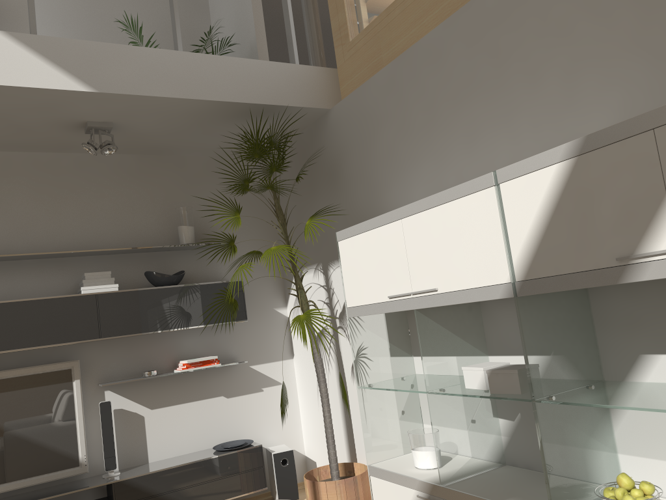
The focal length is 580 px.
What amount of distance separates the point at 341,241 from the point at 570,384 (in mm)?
1413

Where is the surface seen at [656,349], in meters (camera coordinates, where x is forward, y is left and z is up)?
(2.07, -1.16, -0.36)

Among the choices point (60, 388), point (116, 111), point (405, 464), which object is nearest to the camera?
point (405, 464)

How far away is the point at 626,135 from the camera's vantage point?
170 cm

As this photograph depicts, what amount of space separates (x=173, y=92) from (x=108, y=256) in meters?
1.38

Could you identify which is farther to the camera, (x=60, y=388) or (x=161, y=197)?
(x=161, y=197)

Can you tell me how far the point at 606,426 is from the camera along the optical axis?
7.28ft

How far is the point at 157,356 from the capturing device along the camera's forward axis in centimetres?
419

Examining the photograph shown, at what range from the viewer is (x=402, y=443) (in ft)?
10.4

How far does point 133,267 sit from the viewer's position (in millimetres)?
4205

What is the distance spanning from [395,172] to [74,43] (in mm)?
1923

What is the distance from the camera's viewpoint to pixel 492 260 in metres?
2.20

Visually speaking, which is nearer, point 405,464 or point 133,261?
point 405,464

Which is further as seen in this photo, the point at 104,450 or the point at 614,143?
the point at 104,450

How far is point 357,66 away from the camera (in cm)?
382

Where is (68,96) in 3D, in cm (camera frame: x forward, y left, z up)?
(320, 147, 85)

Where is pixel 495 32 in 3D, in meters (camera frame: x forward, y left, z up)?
(2.63, -0.74, 0.99)

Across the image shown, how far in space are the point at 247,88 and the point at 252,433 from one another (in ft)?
8.38

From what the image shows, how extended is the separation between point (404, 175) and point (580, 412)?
161cm

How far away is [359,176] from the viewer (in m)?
3.69

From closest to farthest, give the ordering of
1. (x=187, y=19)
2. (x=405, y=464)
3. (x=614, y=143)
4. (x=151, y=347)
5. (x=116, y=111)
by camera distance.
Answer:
1. (x=614, y=143)
2. (x=405, y=464)
3. (x=116, y=111)
4. (x=151, y=347)
5. (x=187, y=19)

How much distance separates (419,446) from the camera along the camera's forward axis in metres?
2.84

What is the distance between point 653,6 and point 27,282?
12.5 feet
